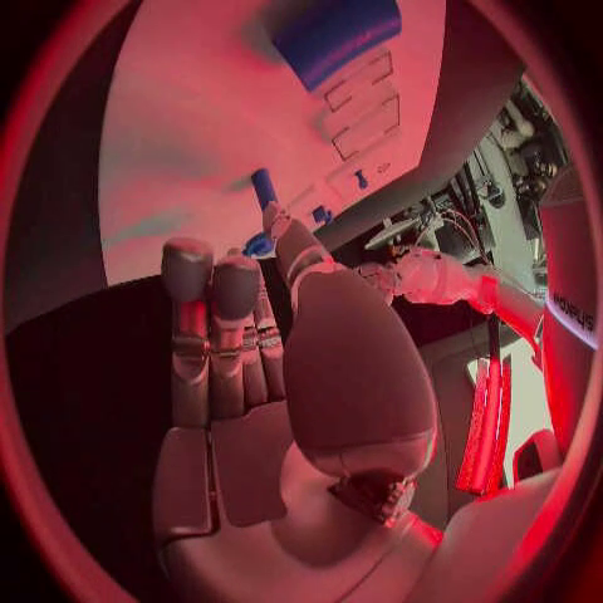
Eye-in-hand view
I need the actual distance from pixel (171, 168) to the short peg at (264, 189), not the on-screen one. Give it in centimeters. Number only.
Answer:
7.4
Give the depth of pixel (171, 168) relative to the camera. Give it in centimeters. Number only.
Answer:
8.5
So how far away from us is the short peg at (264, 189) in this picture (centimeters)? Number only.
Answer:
12.8
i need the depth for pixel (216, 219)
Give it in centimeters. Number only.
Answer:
16.8
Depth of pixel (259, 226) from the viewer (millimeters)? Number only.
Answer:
239
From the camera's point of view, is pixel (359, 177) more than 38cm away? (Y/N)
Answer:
N
